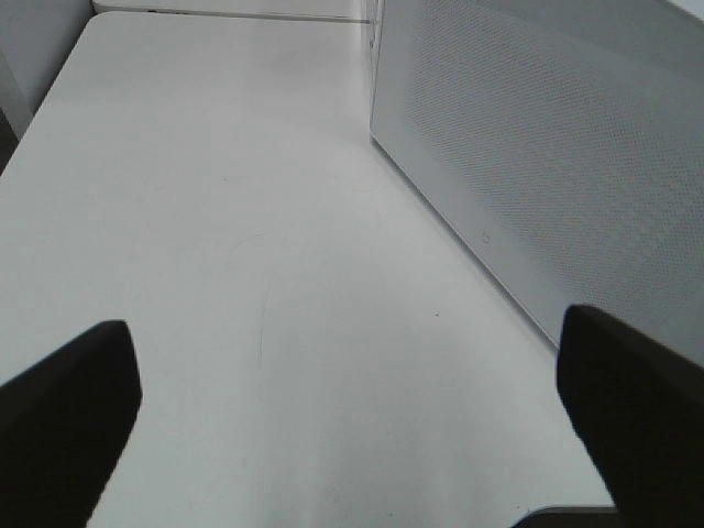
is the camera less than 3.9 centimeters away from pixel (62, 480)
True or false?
False.
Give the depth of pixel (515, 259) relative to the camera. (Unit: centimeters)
I'd estimate 40.4 centimeters.
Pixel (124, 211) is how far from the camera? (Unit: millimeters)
Pixel (124, 211) sits about 473 millimeters away.
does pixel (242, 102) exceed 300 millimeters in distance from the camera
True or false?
True.
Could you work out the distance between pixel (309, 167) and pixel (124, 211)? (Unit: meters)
My estimate is 0.169 meters.
